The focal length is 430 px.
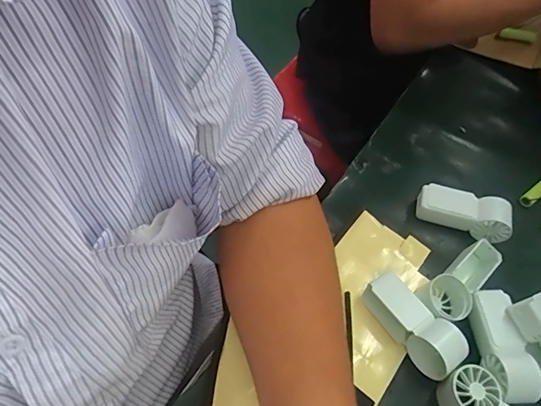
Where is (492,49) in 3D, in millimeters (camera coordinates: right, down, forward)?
(320, -221, 597)

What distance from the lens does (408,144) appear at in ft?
1.64

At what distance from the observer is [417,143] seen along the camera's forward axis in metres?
0.50

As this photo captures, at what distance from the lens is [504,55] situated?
58.3cm

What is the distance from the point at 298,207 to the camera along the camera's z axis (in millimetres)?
307

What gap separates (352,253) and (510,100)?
0.35 meters

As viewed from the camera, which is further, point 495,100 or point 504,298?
point 495,100

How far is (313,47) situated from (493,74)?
36.9cm

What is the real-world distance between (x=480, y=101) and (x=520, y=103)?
5.5 cm

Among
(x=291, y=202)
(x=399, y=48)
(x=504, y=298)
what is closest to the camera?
(x=291, y=202)

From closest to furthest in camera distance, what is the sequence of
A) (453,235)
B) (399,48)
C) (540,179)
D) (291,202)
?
(291,202) < (453,235) < (540,179) < (399,48)

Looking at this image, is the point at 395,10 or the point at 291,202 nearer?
the point at 291,202

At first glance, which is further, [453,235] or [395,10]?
[395,10]

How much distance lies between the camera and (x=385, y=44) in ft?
1.78

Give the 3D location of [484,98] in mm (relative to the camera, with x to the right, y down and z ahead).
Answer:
(298, -145, 575)

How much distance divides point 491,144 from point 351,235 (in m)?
0.23

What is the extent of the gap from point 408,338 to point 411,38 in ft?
1.15

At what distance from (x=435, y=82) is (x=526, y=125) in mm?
132

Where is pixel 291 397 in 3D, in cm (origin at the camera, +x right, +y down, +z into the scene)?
(1.2, 10.8, 23.6)

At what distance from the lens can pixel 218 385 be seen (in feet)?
1.08

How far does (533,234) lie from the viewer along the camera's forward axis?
0.45 metres

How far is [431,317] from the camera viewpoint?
349 mm

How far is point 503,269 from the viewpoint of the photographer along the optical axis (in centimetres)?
46.2
